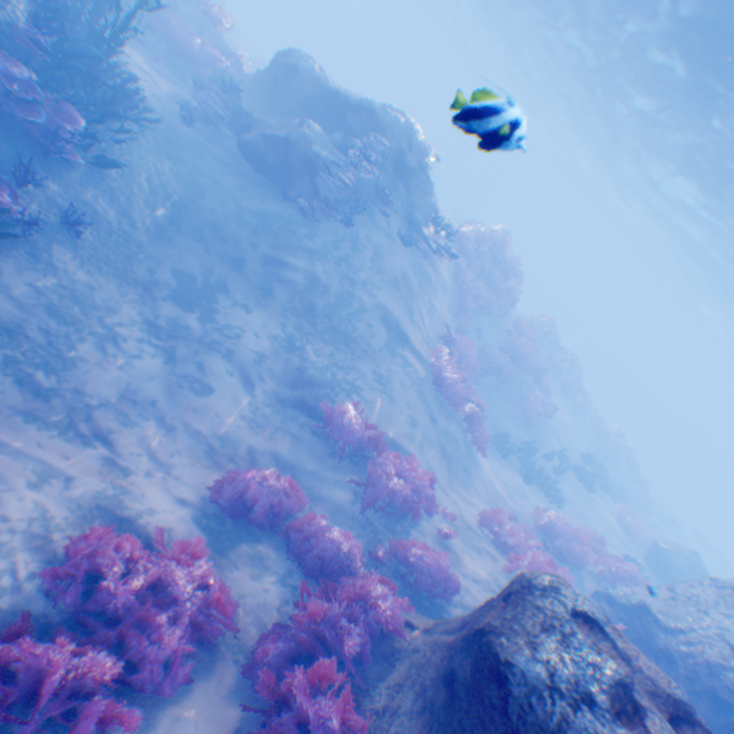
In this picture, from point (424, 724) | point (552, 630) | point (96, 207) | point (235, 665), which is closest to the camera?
point (552, 630)

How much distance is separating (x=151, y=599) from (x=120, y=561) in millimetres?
575

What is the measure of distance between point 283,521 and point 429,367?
7.66 metres

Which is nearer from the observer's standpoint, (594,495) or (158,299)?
(158,299)

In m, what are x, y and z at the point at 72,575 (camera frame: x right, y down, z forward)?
(-3.33, 2.34, 6.10)

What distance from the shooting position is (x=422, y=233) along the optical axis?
697 inches

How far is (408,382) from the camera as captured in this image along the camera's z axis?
14366 millimetres

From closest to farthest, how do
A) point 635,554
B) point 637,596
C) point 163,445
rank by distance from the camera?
point 163,445
point 637,596
point 635,554

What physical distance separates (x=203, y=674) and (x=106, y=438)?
3.84m

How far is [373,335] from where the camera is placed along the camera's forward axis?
14096 mm

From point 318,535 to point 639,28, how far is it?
2194 cm

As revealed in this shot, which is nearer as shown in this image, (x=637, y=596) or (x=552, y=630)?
(x=552, y=630)

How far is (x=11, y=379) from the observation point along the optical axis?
7679 mm

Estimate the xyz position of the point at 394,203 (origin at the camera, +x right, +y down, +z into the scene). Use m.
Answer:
(0.77, -4.82, 16.36)

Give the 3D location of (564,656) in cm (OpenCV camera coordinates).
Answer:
(184, 272, 537)

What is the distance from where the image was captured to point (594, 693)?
506 cm

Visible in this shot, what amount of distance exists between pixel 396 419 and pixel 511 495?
7530 mm

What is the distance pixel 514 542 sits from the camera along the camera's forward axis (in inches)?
507

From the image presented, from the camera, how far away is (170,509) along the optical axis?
8.05 meters

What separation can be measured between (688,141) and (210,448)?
25.4 metres

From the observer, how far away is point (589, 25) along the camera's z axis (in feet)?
79.0

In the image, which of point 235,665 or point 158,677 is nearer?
point 158,677

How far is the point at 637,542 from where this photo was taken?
27.6 m
